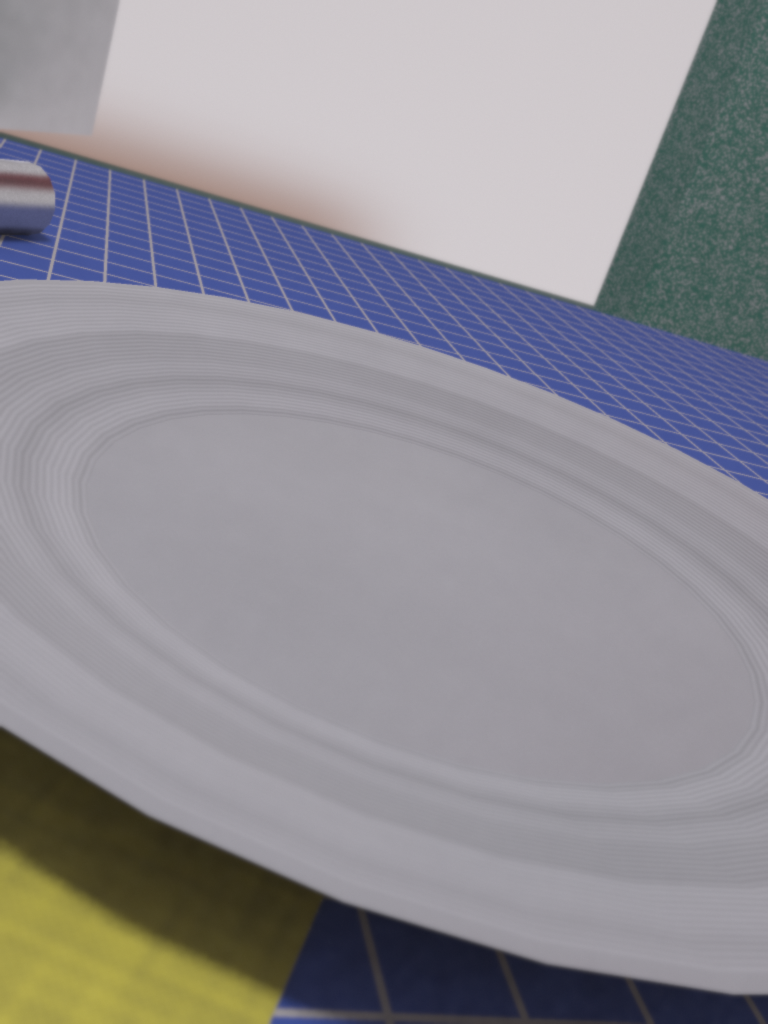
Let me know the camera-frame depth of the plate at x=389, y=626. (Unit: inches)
8.2 inches
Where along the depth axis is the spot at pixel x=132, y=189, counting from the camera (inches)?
22.3 inches
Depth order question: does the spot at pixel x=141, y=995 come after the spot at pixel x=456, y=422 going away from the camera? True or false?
False
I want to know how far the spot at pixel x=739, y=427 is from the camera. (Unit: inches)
20.1 inches
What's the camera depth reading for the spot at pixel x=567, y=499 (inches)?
12.3 inches
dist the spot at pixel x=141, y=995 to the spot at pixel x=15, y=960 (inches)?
0.6 inches
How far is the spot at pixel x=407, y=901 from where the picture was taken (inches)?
4.7 inches
